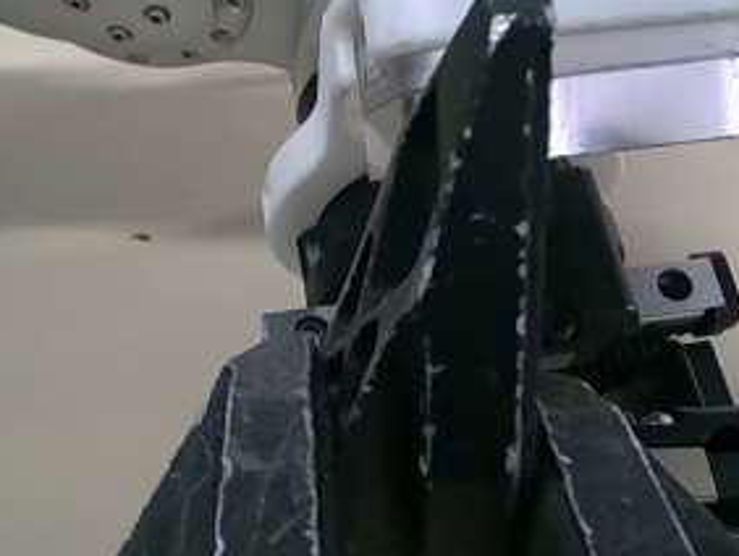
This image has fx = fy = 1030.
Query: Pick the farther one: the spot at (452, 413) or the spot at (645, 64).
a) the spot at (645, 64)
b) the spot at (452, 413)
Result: a)
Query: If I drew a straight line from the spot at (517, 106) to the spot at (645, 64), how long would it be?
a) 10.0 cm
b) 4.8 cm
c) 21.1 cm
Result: b)
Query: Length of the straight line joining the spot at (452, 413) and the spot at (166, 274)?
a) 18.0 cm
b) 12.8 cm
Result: a)
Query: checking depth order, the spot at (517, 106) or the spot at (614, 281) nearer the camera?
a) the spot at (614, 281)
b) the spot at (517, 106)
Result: b)
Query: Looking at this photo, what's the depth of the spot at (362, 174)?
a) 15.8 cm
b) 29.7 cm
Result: a)
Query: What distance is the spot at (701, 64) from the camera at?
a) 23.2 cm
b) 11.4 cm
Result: b)
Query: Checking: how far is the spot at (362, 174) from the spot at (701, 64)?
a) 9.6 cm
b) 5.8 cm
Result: b)
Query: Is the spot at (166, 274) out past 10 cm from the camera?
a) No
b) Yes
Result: b)
